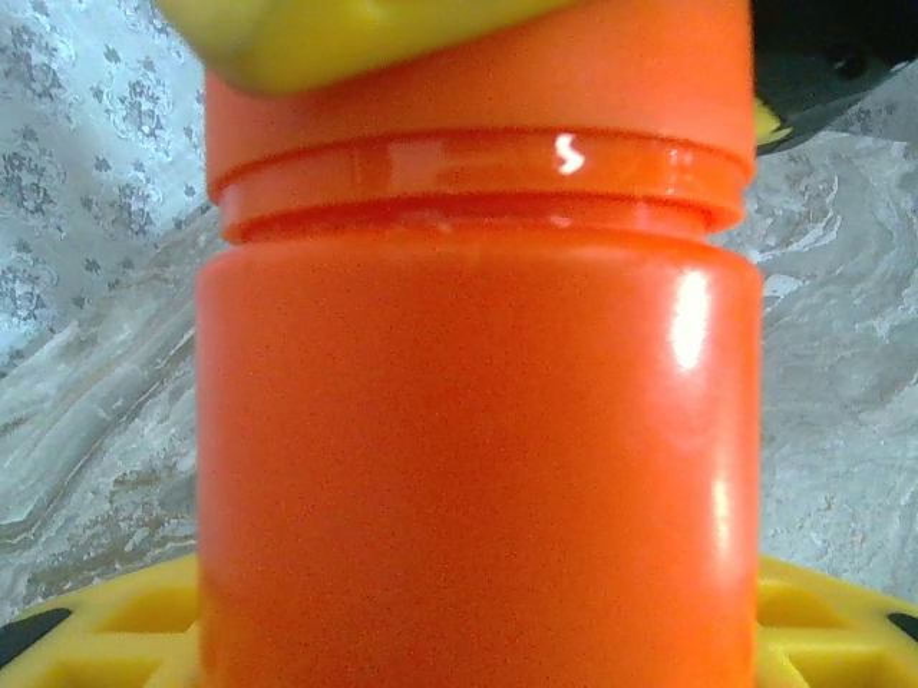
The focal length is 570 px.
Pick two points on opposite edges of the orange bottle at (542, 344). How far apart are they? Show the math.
Physical size ~ 5.2 cm
Edges: (198, 344), (758, 344)
Size in pixels = 758 - 198 = 560 px
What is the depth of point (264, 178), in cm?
5.1
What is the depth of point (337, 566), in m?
0.045
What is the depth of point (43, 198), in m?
0.439
